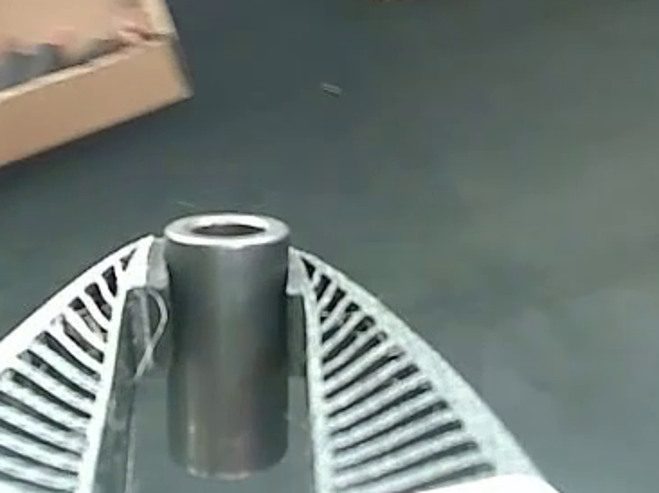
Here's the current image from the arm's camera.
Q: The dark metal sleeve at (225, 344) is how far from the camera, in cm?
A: 12.4 centimeters, roughly.
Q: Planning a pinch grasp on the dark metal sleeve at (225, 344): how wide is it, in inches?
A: About 0.7 inches, judging by the image.
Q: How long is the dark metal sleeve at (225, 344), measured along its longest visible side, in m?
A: About 0.040 meters.
